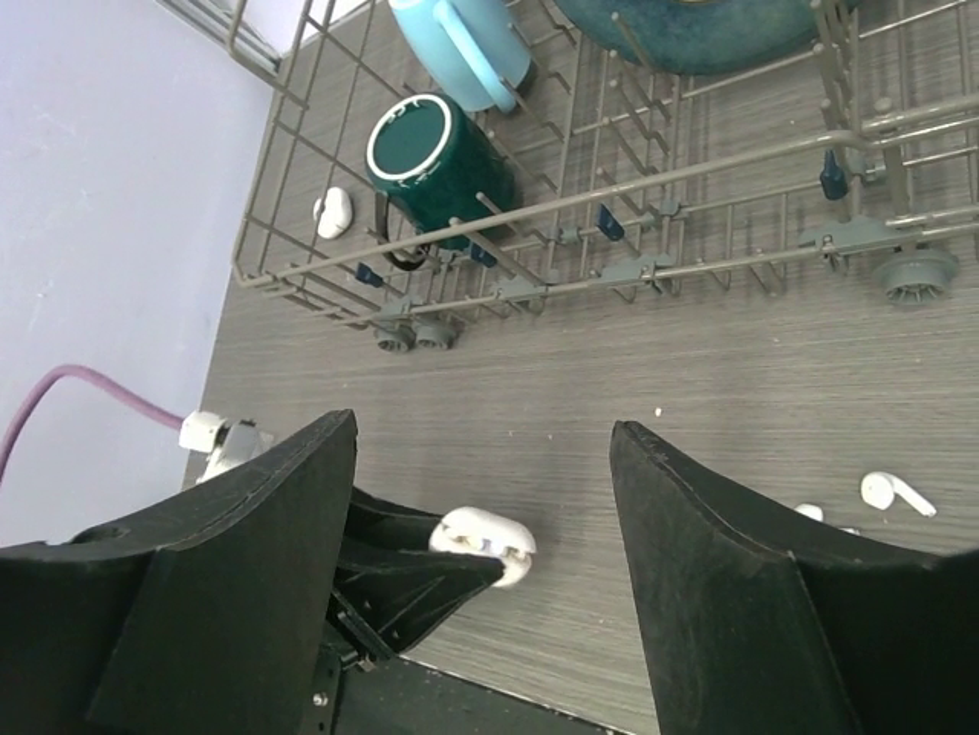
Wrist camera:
1. how far do the fingers have to go forward to get to the rack at column 728, row 213
Answer in a sentence.
That'd be 23.7 cm.
2. What forward distance along the gripper's axis separates the fingertips from the dark-green mug at column 433, row 160? Answer in a sentence.
I'd say 27.7 cm.
3. How far away from the fingertips is the light-blue mug at column 464, row 42? Tell me briefly.
38.1 cm away.
4. The rack at column 728, row 213: left or right of the hand? Tell me briefly.
My answer: right.
5. Am I to the right of the dark-green mug at column 433, row 160, meaning I should slide left? True or false?
true
